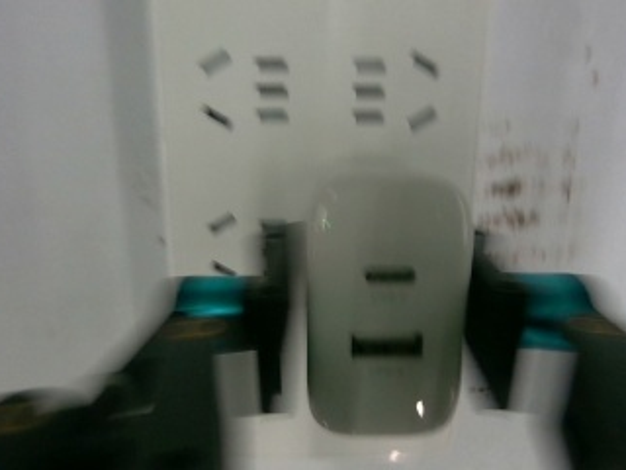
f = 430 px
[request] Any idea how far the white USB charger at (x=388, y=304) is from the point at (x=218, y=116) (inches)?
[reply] 2.6
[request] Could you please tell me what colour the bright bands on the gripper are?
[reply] Teal
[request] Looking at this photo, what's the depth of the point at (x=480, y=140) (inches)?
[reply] 5.5
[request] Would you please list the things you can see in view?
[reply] White slotted object, slotted white panel, gripper jaws, brownish marks
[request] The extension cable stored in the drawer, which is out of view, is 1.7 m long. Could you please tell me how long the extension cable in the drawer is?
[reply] 1.7 m
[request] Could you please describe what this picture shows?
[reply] A gripper's blurry dark jaws are on either side of a glossy, rounded white object with two dark slots, in front of a white panel with several small slots.
